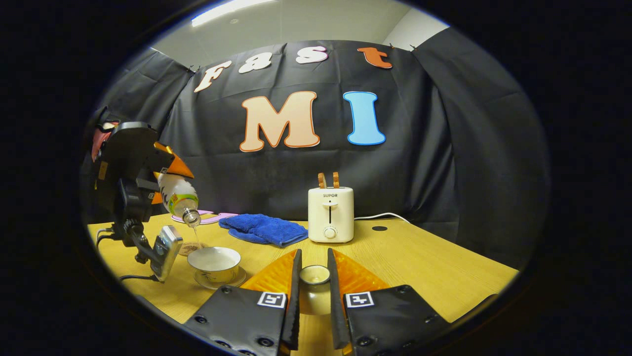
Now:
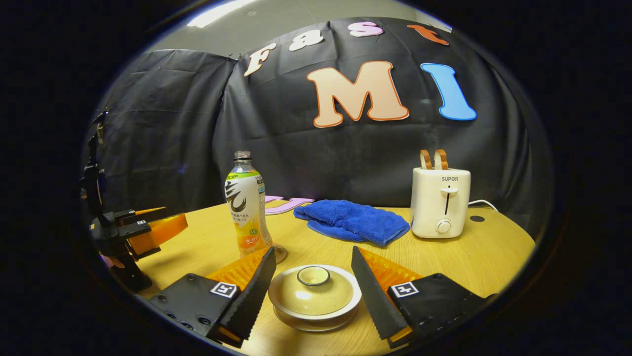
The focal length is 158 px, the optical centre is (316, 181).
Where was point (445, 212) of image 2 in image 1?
[329, 221]
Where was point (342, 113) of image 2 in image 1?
[263, 140]
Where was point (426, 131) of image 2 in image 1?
[333, 156]
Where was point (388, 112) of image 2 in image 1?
[302, 140]
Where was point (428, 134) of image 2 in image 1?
[335, 159]
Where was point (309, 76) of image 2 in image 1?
[243, 103]
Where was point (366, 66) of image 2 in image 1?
[293, 96]
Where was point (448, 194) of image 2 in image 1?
[330, 207]
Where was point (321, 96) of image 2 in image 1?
[249, 123]
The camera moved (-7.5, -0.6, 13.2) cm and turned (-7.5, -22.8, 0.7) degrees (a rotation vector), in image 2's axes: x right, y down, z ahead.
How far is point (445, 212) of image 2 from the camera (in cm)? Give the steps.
In image 1: (329, 221)
Lens distortion: too large to triangulate
Estimated depth ≈ 25.6 cm
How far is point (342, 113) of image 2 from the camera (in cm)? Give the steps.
In image 1: (263, 140)
Lens distortion: too large to triangulate
Estimated depth ≈ 59.4 cm
